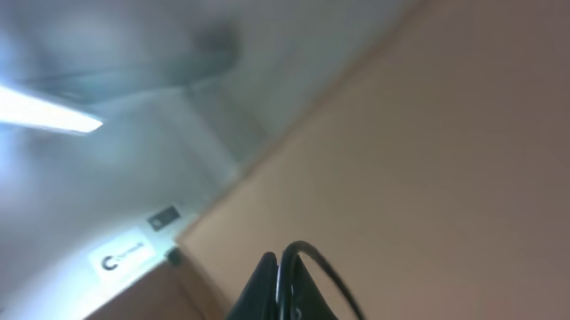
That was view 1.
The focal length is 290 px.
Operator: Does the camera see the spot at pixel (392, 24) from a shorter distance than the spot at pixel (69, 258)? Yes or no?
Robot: yes
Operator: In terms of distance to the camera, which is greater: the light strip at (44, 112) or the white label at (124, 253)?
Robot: the white label
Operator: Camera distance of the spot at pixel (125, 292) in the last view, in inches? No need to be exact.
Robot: 35 inches
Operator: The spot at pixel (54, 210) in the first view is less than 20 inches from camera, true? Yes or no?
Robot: no
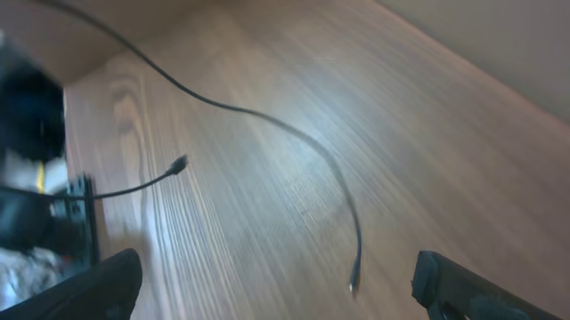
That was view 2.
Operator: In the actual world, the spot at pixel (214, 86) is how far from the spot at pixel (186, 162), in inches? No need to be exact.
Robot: 8 inches
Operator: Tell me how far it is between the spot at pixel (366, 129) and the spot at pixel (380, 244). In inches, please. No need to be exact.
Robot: 8 inches
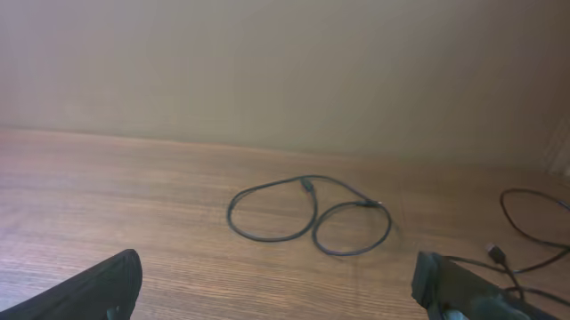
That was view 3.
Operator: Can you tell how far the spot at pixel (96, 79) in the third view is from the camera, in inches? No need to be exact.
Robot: 25 inches
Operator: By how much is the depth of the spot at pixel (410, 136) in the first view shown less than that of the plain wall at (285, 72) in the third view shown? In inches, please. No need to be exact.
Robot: 4 inches
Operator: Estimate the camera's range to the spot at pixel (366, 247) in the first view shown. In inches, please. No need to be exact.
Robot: 23 inches
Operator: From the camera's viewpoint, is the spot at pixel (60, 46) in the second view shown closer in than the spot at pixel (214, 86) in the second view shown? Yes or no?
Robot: no
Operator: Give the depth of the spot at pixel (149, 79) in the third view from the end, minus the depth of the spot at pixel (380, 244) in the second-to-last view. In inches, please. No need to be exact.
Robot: 53 inches
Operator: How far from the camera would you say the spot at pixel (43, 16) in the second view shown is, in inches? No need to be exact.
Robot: 28 inches
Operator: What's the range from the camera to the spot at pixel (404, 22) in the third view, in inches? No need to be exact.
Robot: 21 inches
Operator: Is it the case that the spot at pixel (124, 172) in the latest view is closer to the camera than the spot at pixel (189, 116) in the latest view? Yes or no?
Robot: yes
